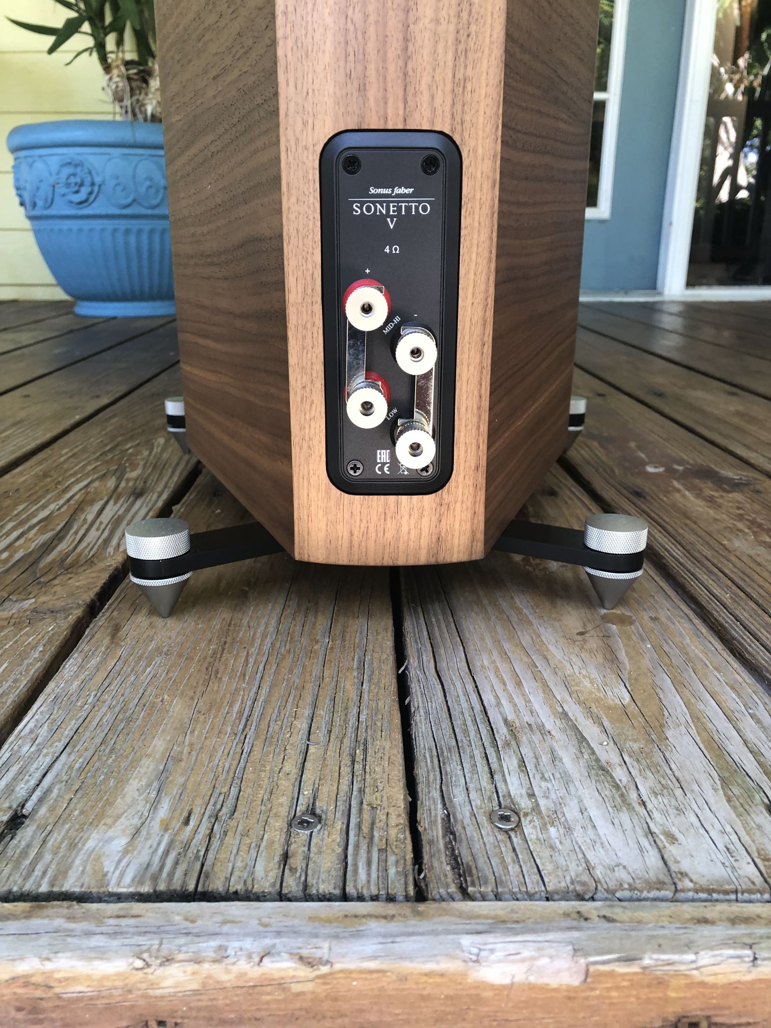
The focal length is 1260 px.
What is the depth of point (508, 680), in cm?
63.3
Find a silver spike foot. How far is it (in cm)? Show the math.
Position in the image: (159, 549)
Endpoints: (155, 517), (164, 617)
Apparent size = √((164 − 155)² + (617 − 517)²) = 100 px
Physical size ≈ 5.3 cm
Depth = focal length × physical size ÷ apparent size = 1260 × 5.3 ÷ 100 = 66.8 cm
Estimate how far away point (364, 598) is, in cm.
68.9
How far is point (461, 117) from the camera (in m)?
0.613
